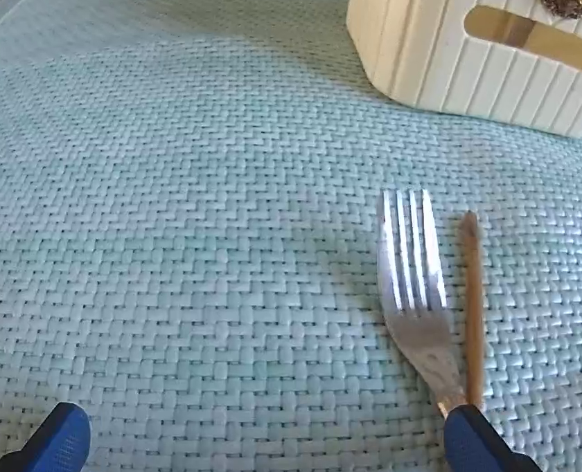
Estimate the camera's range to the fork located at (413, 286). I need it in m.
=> approx. 0.144 m
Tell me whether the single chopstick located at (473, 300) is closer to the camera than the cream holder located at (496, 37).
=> yes
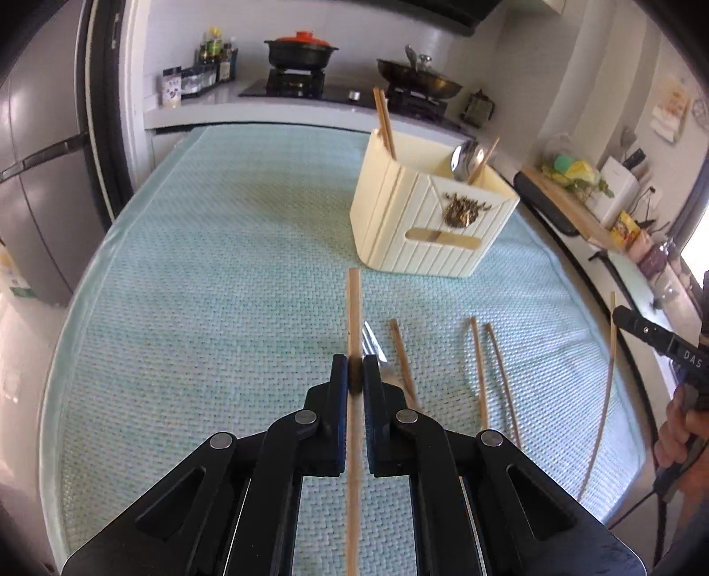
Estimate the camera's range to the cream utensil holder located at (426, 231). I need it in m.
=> approx. 0.264 m
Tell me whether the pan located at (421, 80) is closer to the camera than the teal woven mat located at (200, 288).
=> no
